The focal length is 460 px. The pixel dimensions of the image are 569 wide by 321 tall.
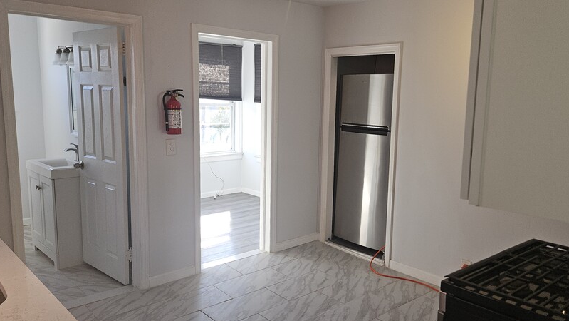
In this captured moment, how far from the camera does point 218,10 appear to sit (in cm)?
388

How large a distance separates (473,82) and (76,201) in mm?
3885

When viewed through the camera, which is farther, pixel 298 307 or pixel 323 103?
pixel 323 103

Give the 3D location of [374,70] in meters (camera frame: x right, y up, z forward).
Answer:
(0.91, 0.91, 4.58)

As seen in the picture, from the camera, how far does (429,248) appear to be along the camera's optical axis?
155 inches

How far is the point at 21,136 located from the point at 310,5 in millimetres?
3702

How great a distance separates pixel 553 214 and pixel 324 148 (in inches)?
152

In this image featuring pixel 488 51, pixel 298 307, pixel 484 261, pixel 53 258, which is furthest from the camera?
pixel 53 258

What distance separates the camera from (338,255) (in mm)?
4591

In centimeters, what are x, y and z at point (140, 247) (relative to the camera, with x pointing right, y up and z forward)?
(-114, -69, 365)

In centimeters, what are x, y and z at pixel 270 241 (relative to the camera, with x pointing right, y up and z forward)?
(-14, -82, 459)

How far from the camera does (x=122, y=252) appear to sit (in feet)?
12.1

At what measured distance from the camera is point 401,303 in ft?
11.6

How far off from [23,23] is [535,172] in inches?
229

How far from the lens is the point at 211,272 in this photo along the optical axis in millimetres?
4071

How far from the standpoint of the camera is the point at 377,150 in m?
4.38

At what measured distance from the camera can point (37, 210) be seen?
14.4 ft

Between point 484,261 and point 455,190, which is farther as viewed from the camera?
point 455,190

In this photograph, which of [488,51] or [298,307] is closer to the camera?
[488,51]

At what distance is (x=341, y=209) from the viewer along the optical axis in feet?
15.8

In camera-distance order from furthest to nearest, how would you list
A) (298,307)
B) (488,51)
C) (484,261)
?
1. (298,307)
2. (484,261)
3. (488,51)

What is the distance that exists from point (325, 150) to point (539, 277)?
10.9ft

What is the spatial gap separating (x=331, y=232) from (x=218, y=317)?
2.01m
